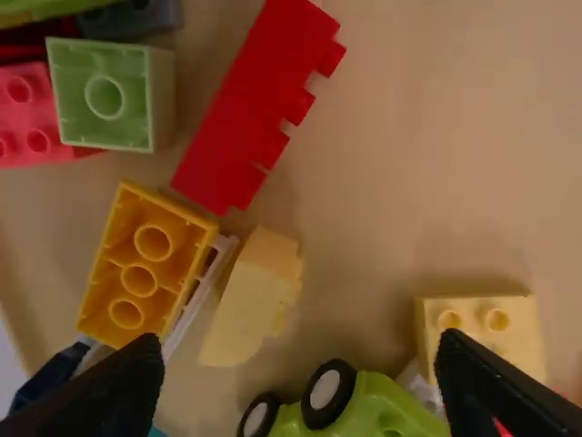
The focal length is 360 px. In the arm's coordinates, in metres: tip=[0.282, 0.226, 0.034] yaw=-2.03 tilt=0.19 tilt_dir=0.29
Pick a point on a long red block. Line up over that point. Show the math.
Long red block: pixel (29, 127)
Spot straight below the gripper: (318, 259)
Offset right in the image ≈ -0.099 m
Offset up in the image ≈ 0.055 m
Image right, in the arm's axes = (cos(yaw), sin(yaw)) = (cos(-2.03), sin(-2.03)) = (-0.443, -0.896)
Image up, in the arm's axes = (-sin(yaw), cos(yaw)) = (0.896, -0.443)
Move = offset right × image right + offset up × image up = -0.099 × (-0.443, -0.896) + 0.055 × (0.896, -0.443) = (0.093, 0.064) m
New position = tip + move = (0.282, 0.226) + (0.093, 0.064) = (0.375, 0.290) m
Distance to move = √(0.093² + 0.064²) = 0.113 m
Lined up already (within 0.02 m)? 0.113 ≥ 0.02, so no
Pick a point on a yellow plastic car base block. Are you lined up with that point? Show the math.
Yellow plastic car base block: pixel (155, 248)
Spot straight below the gripper: (318, 259)
Offset right in the image ≈ -0.054 m
Offset up in the image ≈ 0.015 m
Image right, in the arm's axes = (cos(yaw), sin(yaw)) = (cos(-2.03), sin(-2.03)) = (-0.443, -0.896)
Image up, in the arm's axes = (-sin(yaw), cos(yaw)) = (0.896, -0.443)
Move = offset right × image right + offset up × image up = -0.054 × (-0.443, -0.896) + 0.015 × (0.896, -0.443) = (0.037, 0.042) m
New position = tip + move = (0.282, 0.226) + (0.037, 0.042) = (0.319, 0.268) m
Distance to move = √(0.037² + 0.042²) = 0.056 m
Lined up (within 0.02 m)? 0.056 ≥ 0.02, so no
